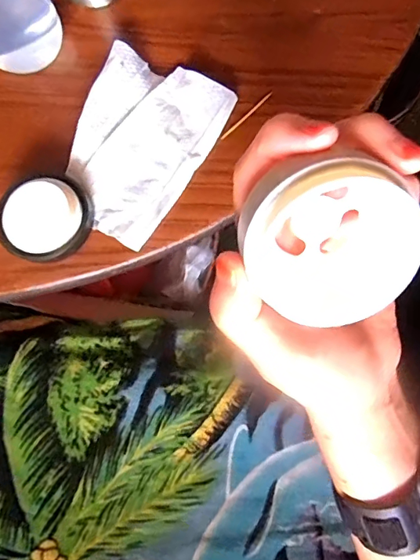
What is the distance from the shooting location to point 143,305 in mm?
693

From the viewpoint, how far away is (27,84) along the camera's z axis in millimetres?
379

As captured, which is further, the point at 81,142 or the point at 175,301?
the point at 175,301

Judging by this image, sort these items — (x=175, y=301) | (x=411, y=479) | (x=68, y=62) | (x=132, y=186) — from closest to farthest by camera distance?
1. (x=411, y=479)
2. (x=132, y=186)
3. (x=68, y=62)
4. (x=175, y=301)

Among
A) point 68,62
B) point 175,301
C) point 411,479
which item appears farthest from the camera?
point 175,301

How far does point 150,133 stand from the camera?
0.354m

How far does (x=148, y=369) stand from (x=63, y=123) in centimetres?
33.2

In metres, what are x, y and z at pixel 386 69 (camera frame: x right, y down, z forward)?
(0.148, -0.178, 0.357)

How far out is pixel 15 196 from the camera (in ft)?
1.093

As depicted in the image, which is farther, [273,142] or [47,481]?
[47,481]

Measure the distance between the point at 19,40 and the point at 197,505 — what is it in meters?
0.512

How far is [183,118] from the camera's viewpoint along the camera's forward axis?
0.357 meters

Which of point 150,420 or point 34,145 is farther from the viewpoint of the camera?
point 150,420

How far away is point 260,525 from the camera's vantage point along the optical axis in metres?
0.566

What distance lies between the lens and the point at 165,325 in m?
0.624

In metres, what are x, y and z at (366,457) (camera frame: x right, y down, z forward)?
(0.079, 0.087, 0.235)

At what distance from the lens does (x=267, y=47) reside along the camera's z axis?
1.195 feet

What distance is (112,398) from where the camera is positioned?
1.934 feet

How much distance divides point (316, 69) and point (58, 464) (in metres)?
0.516

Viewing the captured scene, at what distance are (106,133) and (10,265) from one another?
0.121 m

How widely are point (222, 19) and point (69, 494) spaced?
535mm

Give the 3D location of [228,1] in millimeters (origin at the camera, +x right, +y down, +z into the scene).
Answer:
(16, -244, 377)

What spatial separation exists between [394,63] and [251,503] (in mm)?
500
